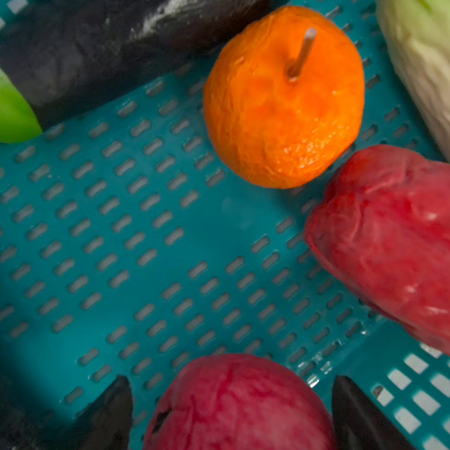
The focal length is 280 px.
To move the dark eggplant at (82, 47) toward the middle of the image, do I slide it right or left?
Right
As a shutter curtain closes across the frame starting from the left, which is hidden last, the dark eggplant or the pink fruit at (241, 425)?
The pink fruit
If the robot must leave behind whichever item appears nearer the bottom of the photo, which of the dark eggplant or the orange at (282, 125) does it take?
The dark eggplant
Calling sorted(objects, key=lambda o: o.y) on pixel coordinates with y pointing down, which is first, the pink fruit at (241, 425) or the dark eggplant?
The dark eggplant
